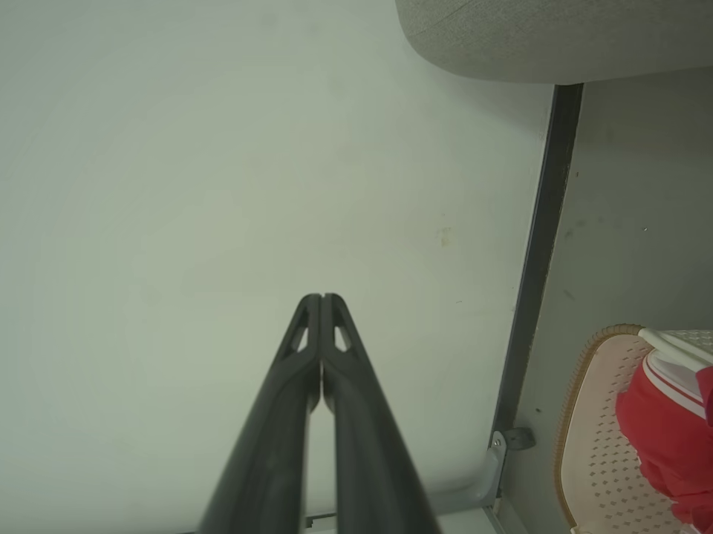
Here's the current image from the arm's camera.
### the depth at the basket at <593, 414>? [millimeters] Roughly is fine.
472

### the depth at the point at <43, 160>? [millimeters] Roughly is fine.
487

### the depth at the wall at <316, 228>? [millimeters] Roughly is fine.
601

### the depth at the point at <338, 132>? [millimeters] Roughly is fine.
555

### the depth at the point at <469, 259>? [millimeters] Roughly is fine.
676

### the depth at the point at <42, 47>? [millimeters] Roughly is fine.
444

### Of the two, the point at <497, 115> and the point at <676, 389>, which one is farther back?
point at <497, 115>

